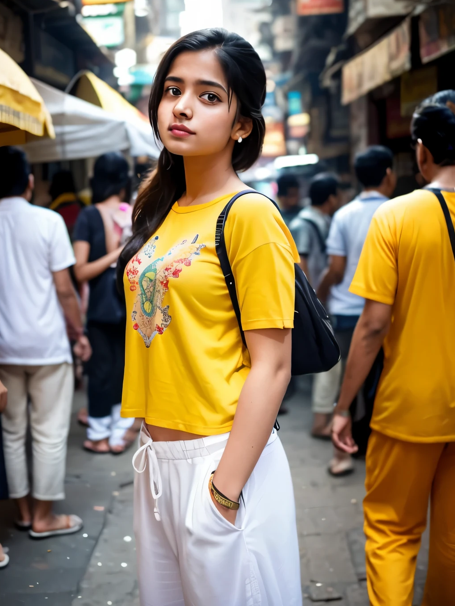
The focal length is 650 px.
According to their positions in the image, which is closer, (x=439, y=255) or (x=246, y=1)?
(x=439, y=255)

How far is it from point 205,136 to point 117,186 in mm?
3530

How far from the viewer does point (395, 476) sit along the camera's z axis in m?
2.62

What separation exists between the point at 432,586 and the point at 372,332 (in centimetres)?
105

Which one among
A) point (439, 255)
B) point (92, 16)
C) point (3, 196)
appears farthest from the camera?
point (92, 16)

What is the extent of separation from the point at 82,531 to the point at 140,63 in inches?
741

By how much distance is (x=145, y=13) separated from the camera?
66.6ft

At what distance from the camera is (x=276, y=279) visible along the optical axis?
5.36 ft

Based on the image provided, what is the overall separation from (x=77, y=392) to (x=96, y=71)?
25.0ft

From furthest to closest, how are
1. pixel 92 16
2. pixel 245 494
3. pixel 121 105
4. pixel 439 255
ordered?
pixel 92 16 → pixel 121 105 → pixel 439 255 → pixel 245 494

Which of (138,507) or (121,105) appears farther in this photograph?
(121,105)

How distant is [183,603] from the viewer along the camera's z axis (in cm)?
192

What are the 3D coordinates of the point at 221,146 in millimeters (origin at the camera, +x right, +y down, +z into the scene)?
(-17, -438, 1808)

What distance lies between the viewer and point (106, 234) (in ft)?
16.6

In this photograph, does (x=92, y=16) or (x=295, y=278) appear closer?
(x=295, y=278)

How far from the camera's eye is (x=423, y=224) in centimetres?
249

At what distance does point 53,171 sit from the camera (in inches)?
386

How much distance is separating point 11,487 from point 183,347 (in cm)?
252

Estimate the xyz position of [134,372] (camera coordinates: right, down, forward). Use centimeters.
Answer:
(-27, 20, 189)

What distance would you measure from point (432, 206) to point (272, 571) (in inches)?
58.1

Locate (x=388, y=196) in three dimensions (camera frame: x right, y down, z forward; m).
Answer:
(1.20, -0.79, 4.83)

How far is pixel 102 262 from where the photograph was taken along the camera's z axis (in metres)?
5.04

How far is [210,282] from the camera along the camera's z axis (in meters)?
1.70
